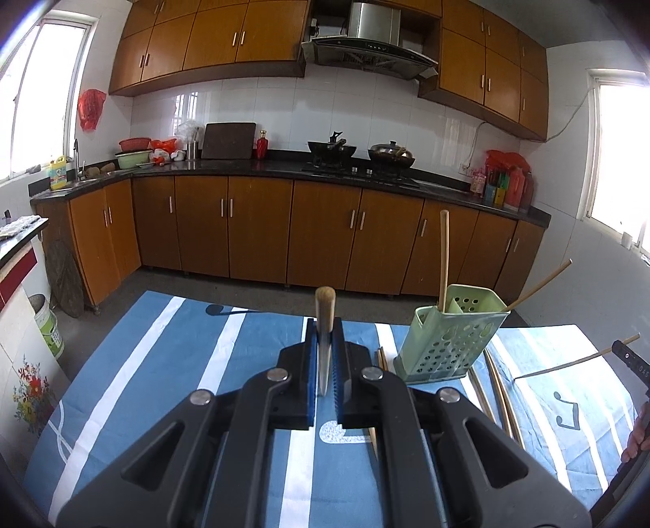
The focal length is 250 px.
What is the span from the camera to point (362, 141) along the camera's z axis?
5.671 ft

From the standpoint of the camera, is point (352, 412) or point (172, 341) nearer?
point (352, 412)

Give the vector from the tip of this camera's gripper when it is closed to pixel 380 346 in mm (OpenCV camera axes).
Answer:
(96, 104, 272)

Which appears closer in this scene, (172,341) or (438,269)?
(172,341)

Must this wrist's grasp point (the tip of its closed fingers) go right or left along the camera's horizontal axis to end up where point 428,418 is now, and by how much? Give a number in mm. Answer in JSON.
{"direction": "right", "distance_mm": 32}

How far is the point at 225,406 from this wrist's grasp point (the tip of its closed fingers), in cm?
7.4

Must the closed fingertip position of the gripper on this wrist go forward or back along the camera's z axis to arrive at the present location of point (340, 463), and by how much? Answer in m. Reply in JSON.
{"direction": "forward", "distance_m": 0.086}

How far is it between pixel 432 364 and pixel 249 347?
27.7 centimetres

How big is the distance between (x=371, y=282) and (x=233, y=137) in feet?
4.87

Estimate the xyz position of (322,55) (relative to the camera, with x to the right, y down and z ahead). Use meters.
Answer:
(-0.013, -1.419, 1.249)

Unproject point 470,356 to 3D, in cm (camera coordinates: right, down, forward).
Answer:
(22.7, 14.2, 32.0)

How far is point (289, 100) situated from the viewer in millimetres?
1587

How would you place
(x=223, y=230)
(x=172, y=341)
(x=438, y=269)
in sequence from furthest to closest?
(x=438, y=269)
(x=223, y=230)
(x=172, y=341)

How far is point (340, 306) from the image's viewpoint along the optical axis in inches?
61.93

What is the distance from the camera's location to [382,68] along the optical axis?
134.8 centimetres

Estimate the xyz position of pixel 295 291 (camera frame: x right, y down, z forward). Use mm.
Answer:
(-189, 180, 1662)

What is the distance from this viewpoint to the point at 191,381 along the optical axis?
11.17 inches

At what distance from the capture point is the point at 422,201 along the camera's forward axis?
136.6 centimetres

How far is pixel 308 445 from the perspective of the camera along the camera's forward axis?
0.23 metres

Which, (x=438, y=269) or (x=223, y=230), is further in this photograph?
(x=438, y=269)

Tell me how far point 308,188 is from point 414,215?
0.64m

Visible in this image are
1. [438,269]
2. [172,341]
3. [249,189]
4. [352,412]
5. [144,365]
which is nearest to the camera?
[352,412]

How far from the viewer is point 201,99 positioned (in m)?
1.54

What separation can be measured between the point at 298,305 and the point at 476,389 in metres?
1.28

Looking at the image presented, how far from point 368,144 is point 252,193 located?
0.99m

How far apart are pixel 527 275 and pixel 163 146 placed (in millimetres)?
3221

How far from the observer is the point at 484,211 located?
137.5cm
